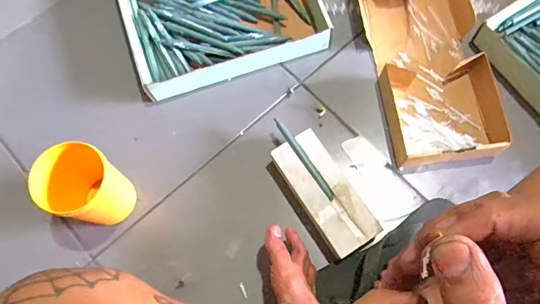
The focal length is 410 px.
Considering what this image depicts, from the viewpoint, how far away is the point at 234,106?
66.6 cm

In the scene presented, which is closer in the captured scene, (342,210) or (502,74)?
(342,210)

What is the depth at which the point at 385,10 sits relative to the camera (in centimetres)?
67.1

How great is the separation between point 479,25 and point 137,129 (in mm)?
568

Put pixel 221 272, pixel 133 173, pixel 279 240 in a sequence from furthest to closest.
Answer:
pixel 133 173 → pixel 221 272 → pixel 279 240

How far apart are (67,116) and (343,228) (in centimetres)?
45.7

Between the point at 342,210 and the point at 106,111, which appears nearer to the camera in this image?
the point at 342,210

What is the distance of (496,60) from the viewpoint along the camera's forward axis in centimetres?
63.1

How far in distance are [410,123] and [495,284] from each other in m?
0.496

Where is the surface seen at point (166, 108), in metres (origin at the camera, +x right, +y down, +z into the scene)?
(-0.162, -0.069, 0.667)

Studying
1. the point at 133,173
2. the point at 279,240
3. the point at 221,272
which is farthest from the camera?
the point at 133,173

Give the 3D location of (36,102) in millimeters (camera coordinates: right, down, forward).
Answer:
(-363, -77, 674)

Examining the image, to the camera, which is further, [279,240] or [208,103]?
[208,103]

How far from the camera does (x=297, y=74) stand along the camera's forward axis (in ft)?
2.189

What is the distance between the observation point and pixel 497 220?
163mm

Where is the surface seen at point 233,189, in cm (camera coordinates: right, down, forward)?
(-5.5, 5.7, 63.1)

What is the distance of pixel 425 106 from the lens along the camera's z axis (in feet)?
2.061

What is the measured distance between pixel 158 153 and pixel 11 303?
355 millimetres

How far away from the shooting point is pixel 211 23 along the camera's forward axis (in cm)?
67.7

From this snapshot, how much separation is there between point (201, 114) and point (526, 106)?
1.695 ft

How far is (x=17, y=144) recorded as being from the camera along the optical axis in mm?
646

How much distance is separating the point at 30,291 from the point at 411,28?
0.626m

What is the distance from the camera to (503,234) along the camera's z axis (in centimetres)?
16.3
